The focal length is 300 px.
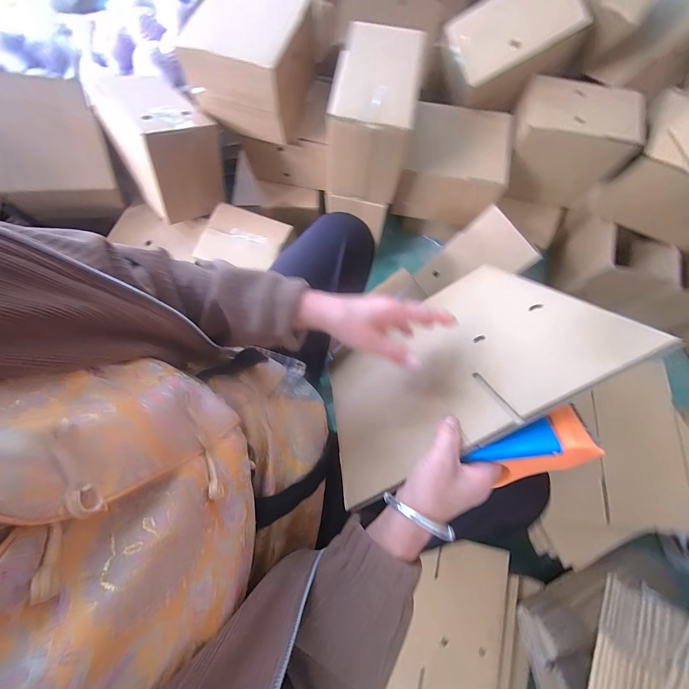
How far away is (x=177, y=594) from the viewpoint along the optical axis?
17.3 cm

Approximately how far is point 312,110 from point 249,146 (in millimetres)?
197

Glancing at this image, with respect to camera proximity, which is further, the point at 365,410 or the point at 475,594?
the point at 475,594

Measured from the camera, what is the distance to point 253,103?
62.2 centimetres

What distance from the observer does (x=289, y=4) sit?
616 millimetres

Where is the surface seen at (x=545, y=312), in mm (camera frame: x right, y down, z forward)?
(258, -41, 380)

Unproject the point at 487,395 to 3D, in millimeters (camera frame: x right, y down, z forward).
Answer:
(157, 56, 325)

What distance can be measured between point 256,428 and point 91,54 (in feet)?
3.896

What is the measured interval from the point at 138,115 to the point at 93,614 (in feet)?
2.740

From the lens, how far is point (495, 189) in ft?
2.327

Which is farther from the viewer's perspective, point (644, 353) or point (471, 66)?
point (471, 66)

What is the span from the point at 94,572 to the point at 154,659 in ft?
0.198

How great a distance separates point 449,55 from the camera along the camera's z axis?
0.671m

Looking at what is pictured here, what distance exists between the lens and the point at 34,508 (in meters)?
0.128

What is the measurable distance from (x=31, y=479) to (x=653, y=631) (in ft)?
2.515

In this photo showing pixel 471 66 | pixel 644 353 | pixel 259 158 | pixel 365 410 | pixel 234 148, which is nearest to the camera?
pixel 644 353

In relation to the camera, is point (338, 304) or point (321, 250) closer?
point (338, 304)

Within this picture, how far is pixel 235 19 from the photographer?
24.32 inches

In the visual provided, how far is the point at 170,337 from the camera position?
0.952 ft

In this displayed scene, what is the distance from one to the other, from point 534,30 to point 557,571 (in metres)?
1.204

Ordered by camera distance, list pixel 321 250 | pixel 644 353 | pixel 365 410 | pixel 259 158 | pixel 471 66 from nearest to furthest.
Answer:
1. pixel 644 353
2. pixel 365 410
3. pixel 321 250
4. pixel 471 66
5. pixel 259 158

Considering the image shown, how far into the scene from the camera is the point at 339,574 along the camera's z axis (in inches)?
10.57

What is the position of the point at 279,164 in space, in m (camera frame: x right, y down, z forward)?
(-0.177, -0.491, 0.806)
